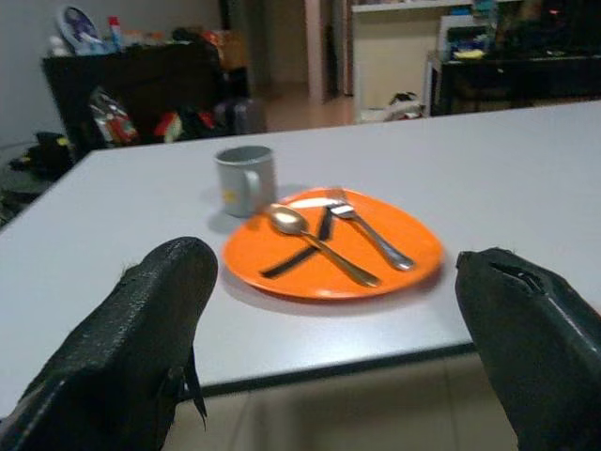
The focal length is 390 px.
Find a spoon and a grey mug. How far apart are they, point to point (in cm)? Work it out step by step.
Spoon: pixel (310, 236), depth ~ 42.1 cm
Grey mug: pixel (246, 179), depth ~ 45.2 cm
Difference in the image plane ~ 9.9 cm
Depth difference = 45.2 - 42.1 = 3.1 cm
Straight-line distance = sqrt(difference in the image plane**2 + depth difference**2) = sqrt(9.9**2 + 3.1**2) = 10.4 cm
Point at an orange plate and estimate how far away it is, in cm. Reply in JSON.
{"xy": [414, 255], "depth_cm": 39.1}
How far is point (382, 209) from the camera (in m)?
0.47
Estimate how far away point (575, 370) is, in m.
0.06
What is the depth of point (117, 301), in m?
0.07
